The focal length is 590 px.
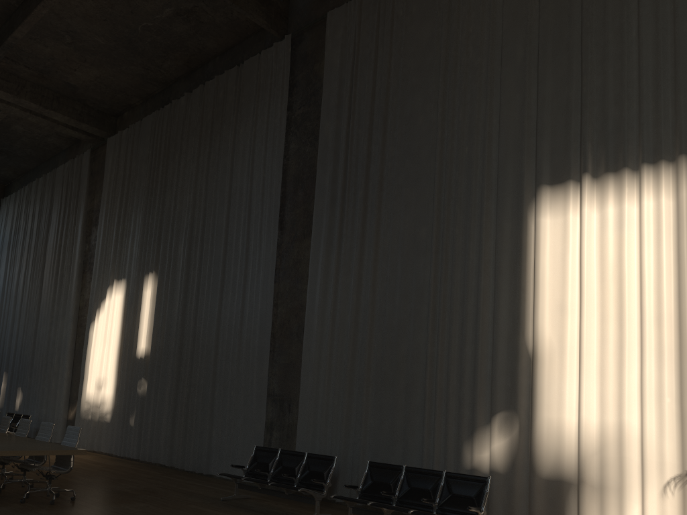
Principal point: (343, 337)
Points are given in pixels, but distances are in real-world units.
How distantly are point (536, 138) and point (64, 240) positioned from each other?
14.9 m

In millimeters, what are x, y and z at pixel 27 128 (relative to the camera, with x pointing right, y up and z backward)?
(-9560, 6326, -17856)

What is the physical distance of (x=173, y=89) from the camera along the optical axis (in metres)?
14.8

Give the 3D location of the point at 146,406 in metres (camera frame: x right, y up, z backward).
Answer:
(-4.43, -1.55, -13.28)

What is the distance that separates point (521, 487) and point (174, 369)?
26.9 ft

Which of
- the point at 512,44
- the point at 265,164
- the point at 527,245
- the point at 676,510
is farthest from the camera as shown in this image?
the point at 265,164

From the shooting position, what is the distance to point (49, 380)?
56.5 ft

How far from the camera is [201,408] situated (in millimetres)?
11828

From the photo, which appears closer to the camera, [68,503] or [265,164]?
[68,503]

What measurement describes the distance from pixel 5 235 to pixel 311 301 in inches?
664

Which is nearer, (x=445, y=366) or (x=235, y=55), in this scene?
(x=445, y=366)

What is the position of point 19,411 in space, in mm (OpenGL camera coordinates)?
(-10196, -2334, -18533)

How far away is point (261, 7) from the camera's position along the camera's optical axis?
11.4m

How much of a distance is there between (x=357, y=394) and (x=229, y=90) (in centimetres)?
766

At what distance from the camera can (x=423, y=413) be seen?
8.33m

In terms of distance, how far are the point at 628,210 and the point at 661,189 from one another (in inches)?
15.2

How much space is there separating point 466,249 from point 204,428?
653 cm

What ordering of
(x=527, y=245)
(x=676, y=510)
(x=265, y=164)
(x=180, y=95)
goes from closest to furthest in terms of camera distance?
(x=676, y=510) → (x=527, y=245) → (x=265, y=164) → (x=180, y=95)

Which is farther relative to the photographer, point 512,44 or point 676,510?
point 512,44

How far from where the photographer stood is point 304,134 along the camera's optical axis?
36.4 ft

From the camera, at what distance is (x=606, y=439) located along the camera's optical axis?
6.55m

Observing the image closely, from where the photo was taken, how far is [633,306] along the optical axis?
660 centimetres

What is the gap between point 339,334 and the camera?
31.2 ft
